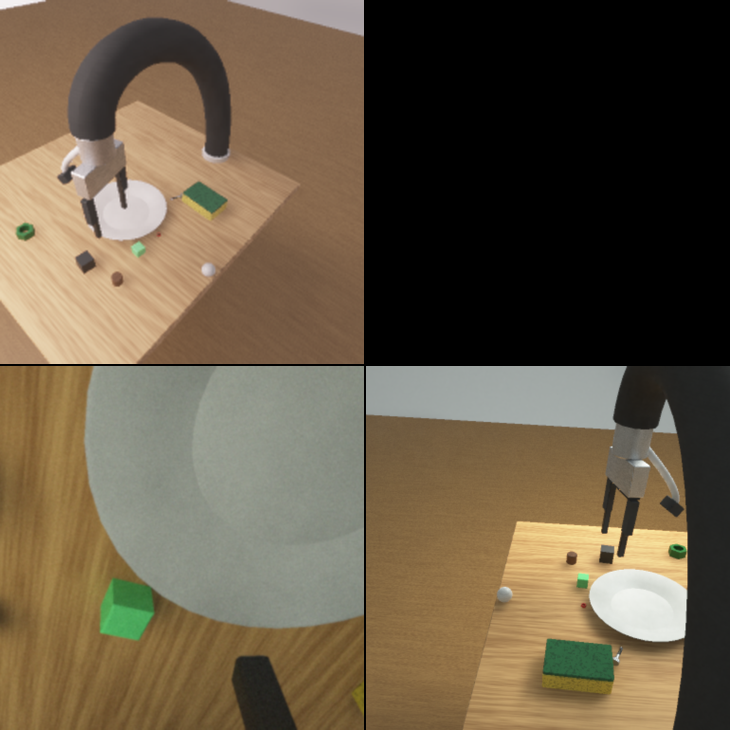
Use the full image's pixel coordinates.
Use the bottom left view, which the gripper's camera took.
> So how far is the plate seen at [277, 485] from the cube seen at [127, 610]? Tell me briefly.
It's about 10 centimeters.
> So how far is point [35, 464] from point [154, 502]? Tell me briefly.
It's about 6 centimeters.
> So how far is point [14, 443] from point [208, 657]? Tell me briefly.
It's about 19 centimeters.
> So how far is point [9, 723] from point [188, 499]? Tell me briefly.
It's about 24 centimeters.
